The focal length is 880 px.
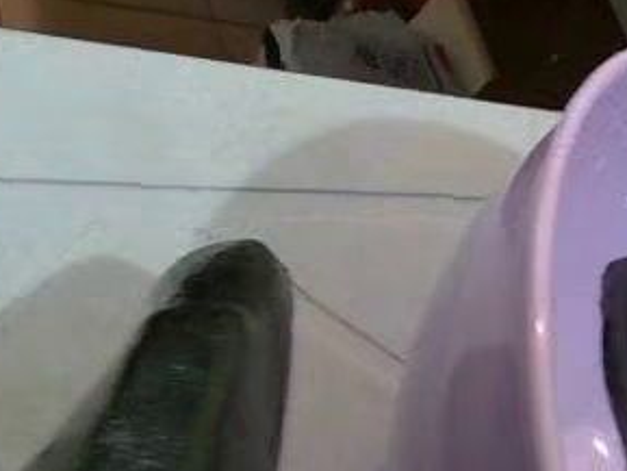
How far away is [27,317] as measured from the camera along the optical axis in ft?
0.383

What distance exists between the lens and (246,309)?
0.098 m

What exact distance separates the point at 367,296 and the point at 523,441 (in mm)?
73

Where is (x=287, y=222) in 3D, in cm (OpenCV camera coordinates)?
(-0.4, -0.2, 14.8)

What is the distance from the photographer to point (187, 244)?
136mm

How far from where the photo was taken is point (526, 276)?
3.46 inches

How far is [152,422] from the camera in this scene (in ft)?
0.229

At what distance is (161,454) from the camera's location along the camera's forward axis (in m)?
0.066

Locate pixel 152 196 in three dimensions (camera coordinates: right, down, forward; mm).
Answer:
(-24, -6, 137)

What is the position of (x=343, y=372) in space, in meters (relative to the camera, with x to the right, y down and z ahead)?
(0.005, 0.021, 0.137)

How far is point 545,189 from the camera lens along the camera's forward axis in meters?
0.099

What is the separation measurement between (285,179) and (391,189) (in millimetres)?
22

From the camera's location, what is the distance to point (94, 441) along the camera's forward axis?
70 mm

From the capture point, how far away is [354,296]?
14.7cm

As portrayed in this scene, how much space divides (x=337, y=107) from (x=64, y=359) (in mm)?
75

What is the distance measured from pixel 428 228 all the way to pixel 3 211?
2.91 inches
